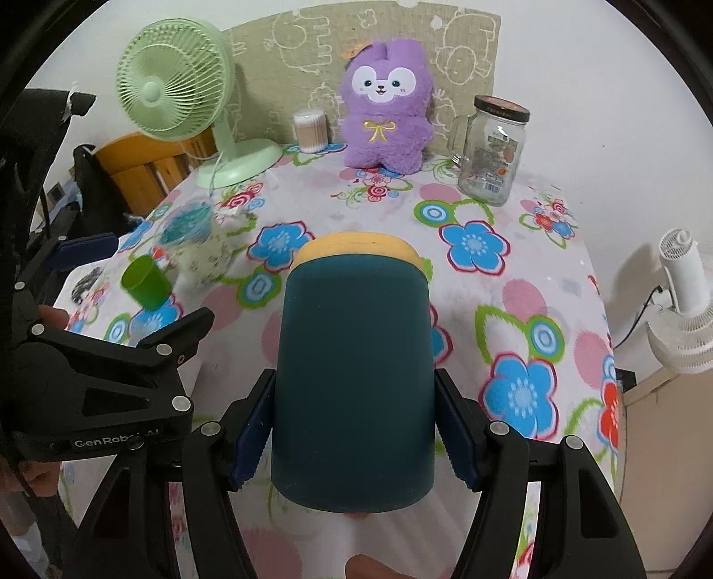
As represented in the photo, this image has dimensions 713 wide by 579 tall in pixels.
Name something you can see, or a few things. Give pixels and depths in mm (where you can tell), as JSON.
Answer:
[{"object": "lidded glass mug jar", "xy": [492, 151]}, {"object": "white fan", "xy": [686, 303]}, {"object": "green desk fan", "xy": [178, 80]}, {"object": "flowered tablecloth", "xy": [503, 285], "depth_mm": 247}, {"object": "dark teal cup", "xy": [354, 379], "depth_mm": 85}, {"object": "purple plush rabbit", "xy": [385, 106], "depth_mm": 299}]

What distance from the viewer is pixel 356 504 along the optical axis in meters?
0.069

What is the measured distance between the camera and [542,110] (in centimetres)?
28.1

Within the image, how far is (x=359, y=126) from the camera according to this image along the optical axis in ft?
1.085

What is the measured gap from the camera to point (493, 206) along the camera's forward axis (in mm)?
324

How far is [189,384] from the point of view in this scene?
0.177m

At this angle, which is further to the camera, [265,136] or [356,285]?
[265,136]

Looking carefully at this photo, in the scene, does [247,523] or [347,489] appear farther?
[247,523]

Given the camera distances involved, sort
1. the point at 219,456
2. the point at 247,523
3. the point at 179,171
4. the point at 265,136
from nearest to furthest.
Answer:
the point at 219,456, the point at 247,523, the point at 265,136, the point at 179,171

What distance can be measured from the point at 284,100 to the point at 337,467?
1.840 ft

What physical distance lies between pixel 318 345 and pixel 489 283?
218 millimetres

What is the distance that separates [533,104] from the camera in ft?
0.921

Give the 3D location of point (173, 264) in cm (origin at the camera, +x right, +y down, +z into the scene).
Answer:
(-23.5, -5.1, 29.7)

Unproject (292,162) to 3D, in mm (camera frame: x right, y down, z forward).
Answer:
(-107, -243, 420)

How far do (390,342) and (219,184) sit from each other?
0.445 meters

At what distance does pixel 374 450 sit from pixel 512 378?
17.1cm

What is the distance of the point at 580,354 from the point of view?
196 mm

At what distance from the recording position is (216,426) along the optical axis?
6.9 centimetres
